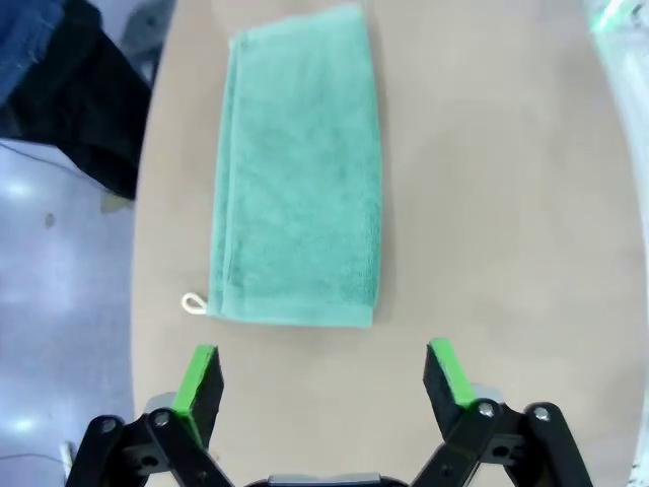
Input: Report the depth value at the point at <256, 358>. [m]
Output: 0.355 m from the camera.
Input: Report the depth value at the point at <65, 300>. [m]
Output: 1.423 m from the camera.
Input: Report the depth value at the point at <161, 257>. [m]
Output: 0.388 m from the camera.
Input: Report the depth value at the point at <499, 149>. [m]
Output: 0.344 m from the camera.
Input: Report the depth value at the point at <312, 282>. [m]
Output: 0.355 m from the camera.
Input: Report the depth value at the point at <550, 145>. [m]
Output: 0.336 m from the camera.
